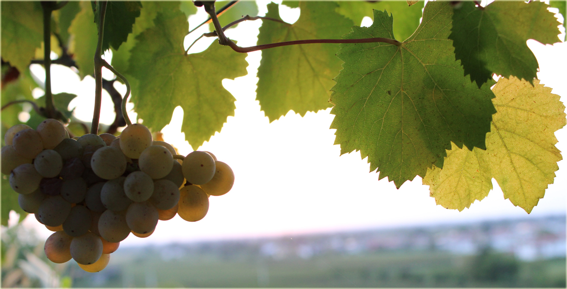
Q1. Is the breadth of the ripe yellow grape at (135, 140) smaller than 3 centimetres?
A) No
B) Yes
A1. B

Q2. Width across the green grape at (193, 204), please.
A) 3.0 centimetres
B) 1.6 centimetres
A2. B

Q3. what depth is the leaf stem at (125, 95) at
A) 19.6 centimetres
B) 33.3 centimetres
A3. A

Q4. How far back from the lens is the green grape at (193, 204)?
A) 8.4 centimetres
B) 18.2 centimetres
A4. B

